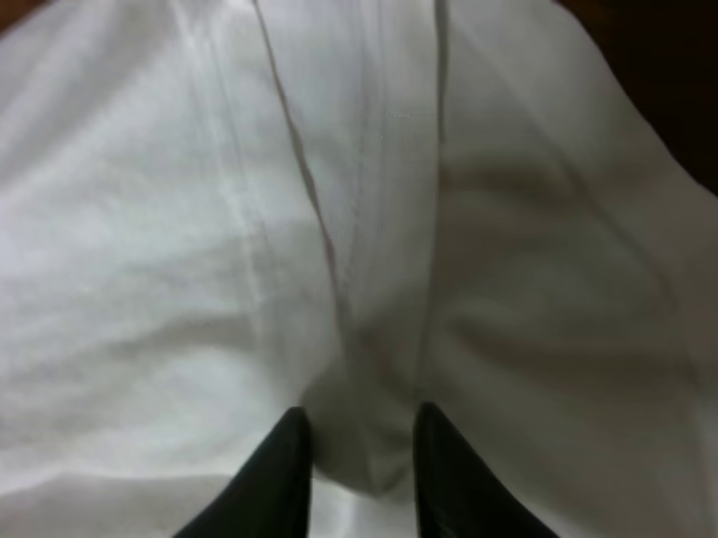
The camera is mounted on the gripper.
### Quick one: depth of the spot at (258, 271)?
In camera coordinates, the spot at (258, 271) has a depth of 0.116 m.

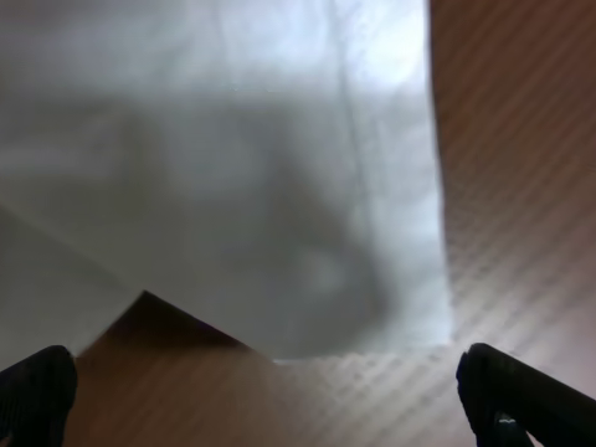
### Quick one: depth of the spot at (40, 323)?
In camera coordinates, the spot at (40, 323) has a depth of 0.119 m.

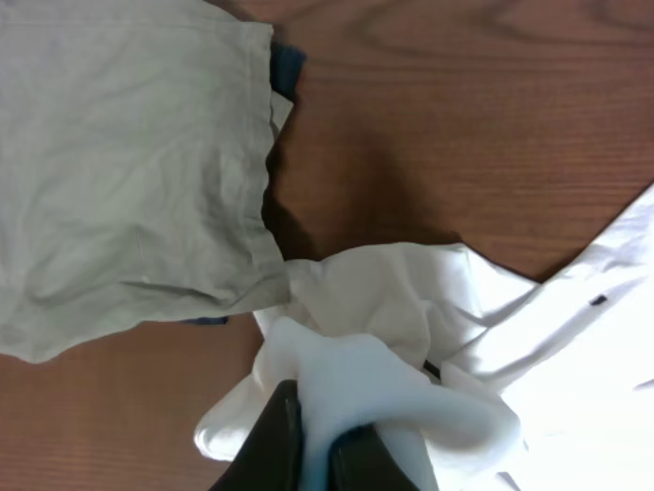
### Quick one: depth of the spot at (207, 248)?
In camera coordinates, the spot at (207, 248) has a depth of 0.292 m.

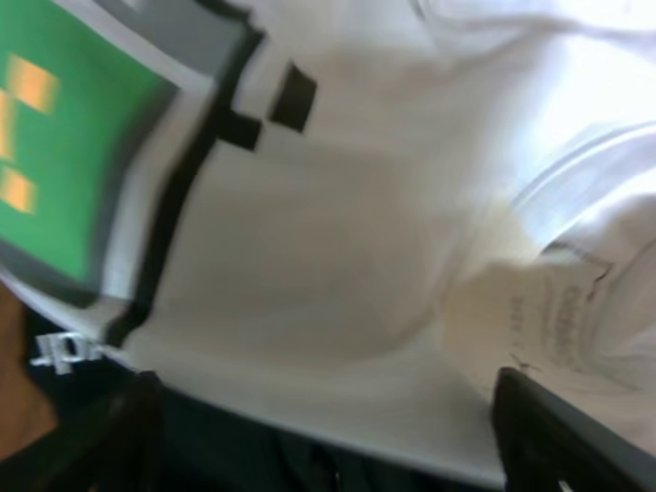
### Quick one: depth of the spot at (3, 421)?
In camera coordinates, the spot at (3, 421) has a depth of 0.179 m.

